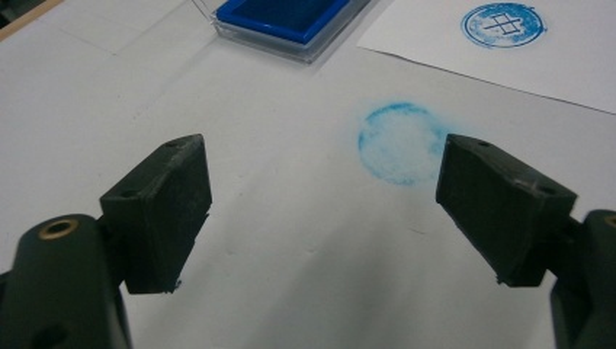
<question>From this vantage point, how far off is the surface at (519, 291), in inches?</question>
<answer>4.3in</answer>
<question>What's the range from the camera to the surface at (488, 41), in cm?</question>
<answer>17.6cm</answer>
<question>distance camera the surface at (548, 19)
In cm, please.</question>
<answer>17.5cm</answer>
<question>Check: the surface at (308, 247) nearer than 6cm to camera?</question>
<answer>no</answer>
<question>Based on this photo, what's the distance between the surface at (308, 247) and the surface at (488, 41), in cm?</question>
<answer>15.2cm</answer>
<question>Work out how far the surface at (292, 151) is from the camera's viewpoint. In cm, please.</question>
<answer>16.2cm</answer>
